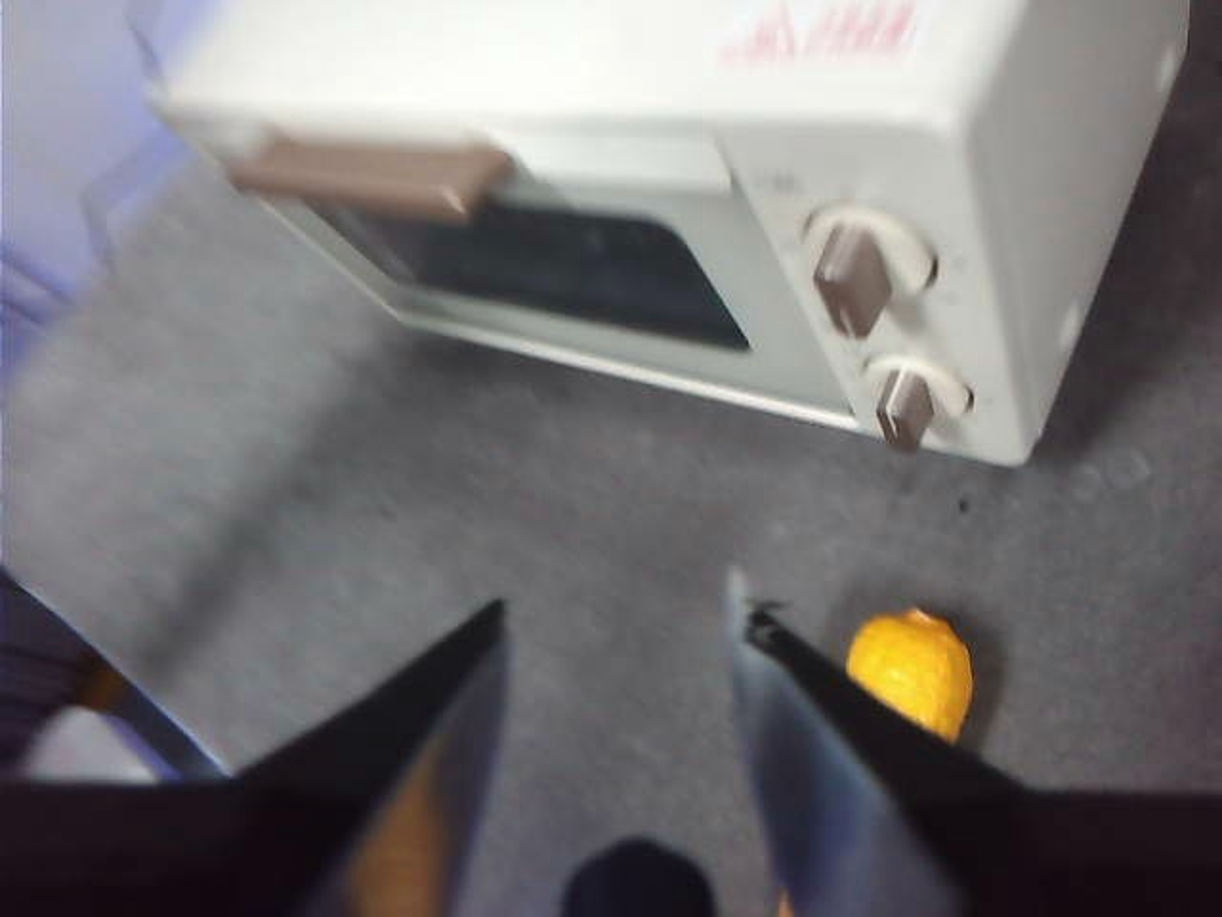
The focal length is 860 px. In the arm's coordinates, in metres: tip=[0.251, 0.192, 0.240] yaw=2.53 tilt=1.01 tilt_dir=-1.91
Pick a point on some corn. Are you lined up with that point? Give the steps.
Corn: pixel (915, 671)
Going straight down, the gripper lands at: (873, 850)
Error right in the picture ≈ 0.027 m
Error up in the picture ≈ 0.051 m
Picture right, in the arm's axes = (cos(yaw), sin(yaw)) = (cos(2.53), sin(2.53)) = (-0.819, 0.574)
Picture up, in the arm's axes = (-sin(yaw), cos(yaw)) = (-0.574, -0.819)
Move = error right × picture right + error up × picture up = 0.027 × (-0.819, 0.574) + 0.051 × (-0.574, -0.819) = (-0.051, -0.026) m
Target = tip + move = (0.251, 0.192) + (-0.051, -0.026) = (0.200, 0.166) m
Distance to move = √((-0.051)² + (-0.026)²) = 0.057 m
Lined up (within 0.02 m)? 0.057 ≥ 0.02, so no
